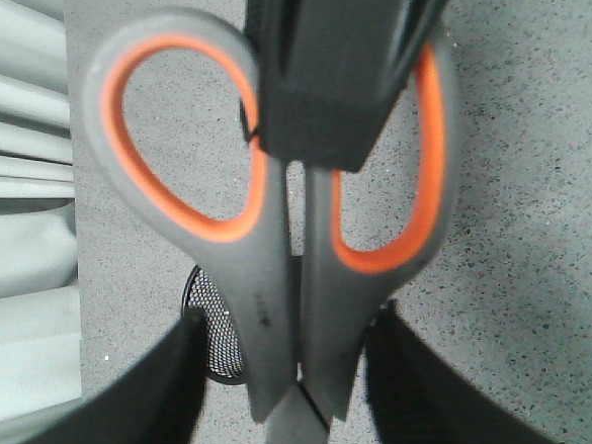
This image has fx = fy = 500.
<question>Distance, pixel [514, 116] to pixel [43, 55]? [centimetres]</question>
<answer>approximately 61.8cm</answer>
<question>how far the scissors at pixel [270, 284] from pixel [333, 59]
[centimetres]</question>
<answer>approximately 4.4cm</answer>
